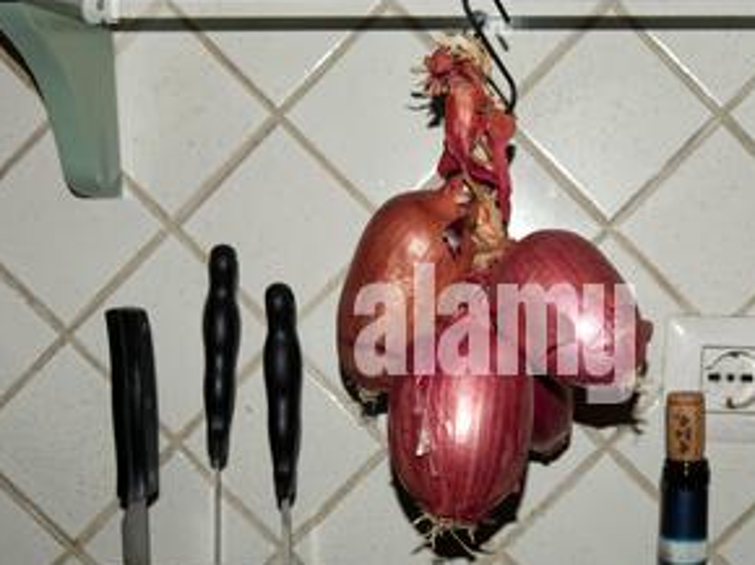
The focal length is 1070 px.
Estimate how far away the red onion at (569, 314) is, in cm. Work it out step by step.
Endpoints: (569, 230), (570, 385)
Real size: about 9.0 cm
Size in the image = sqrt((570 - 569)^2 + (385 - 230)^2) = 155 px
Distance = focal length * real size / size in the image = 1070 * 9.0 / 155 = 62.1 cm
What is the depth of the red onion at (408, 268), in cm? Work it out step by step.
Endpoints: (464, 182), (341, 377)
Real size: about 14.4 cm
Size in the image = sqrt((464 - 341)^2 + (377 - 182)^2) = 231 px
Distance = focal length * real size / size in the image = 1070 * 14.4 / 231 = 66.7 cm
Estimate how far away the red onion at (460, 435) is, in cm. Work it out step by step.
Endpoints: (460, 366), (460, 529)
Real size: about 9.7 cm
Size in the image = 529 - 366 = 163 px
Distance = focal length * real size / size in the image = 1070 * 9.7 / 163 = 63.7 cm
